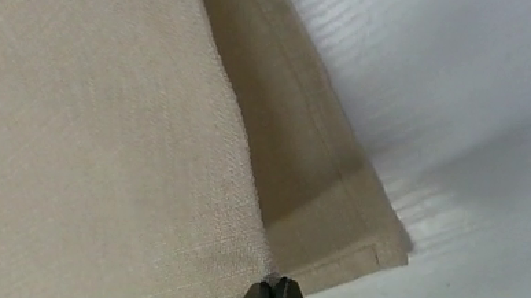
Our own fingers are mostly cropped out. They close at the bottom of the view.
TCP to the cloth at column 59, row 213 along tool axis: 0.080 m.
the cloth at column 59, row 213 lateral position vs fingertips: 0.101 m to the left.
